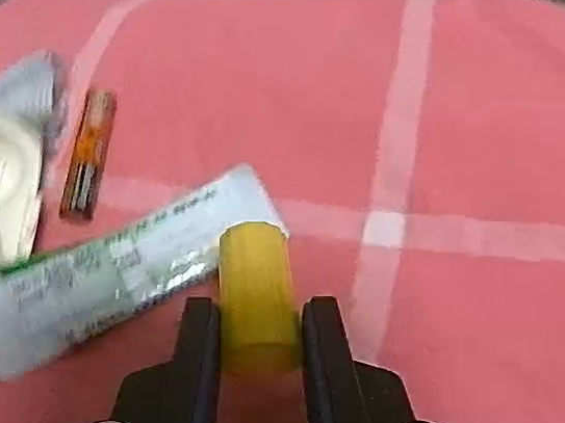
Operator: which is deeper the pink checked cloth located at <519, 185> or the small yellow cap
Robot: pink checked cloth
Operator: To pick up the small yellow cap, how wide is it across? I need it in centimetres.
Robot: 1.4
